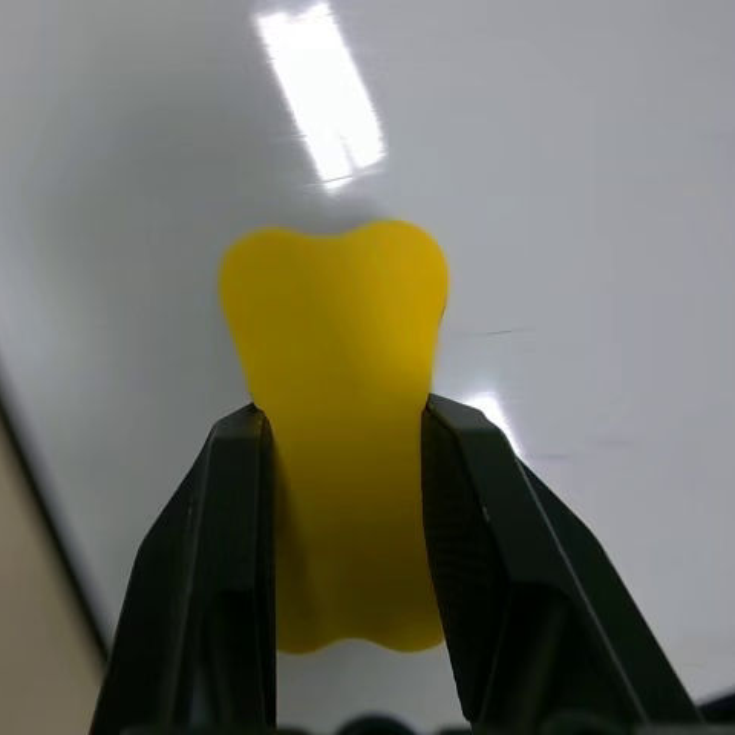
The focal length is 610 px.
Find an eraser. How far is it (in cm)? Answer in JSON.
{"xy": [331, 351], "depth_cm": 8.8}
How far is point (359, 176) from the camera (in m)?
0.11
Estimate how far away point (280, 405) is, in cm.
8.9
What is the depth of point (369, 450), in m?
0.09
